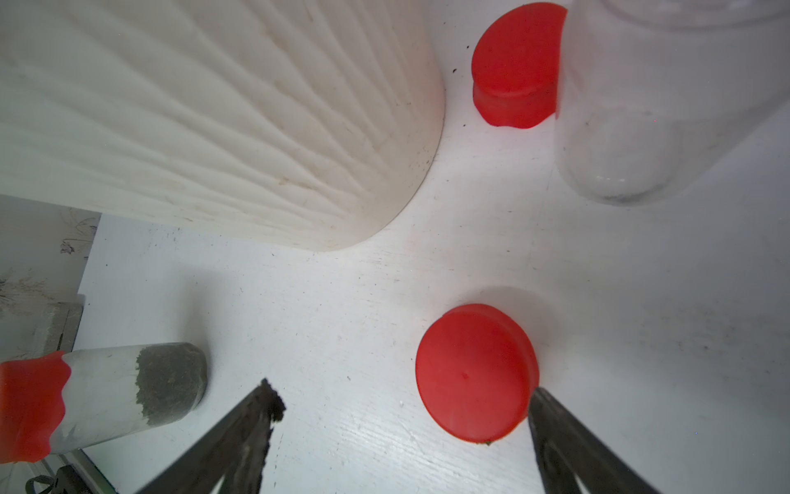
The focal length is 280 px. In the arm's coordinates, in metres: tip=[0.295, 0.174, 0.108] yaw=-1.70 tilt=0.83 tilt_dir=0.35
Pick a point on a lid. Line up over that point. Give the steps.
Lid: at (474, 372)
Going straight down, the gripper lands at: (455, 371)
Offset right in the picture ~ 0.010 m
Offset up in the picture ~ 0.000 m
Picture right, in the arm's axes = (cos(yaw), sin(yaw)) = (cos(-1.70), sin(-1.70)) = (-0.129, -0.992)
Picture up, in the arm's axes = (-sin(yaw), cos(yaw)) = (0.992, -0.129)
Move = offset right * picture right + offset up * picture up = 0.010 * (-0.129, -0.992) + 0.000 * (0.992, -0.129) = (-0.001, -0.010) m
New position = tip + move = (0.295, 0.174) + (-0.001, -0.010) = (0.294, 0.164) m
Length of the move = sqrt((-0.001)**2 + (-0.010)**2) = 0.010 m
Lined up already (within 0.02 m)? 0.010 < 0.02, so yes
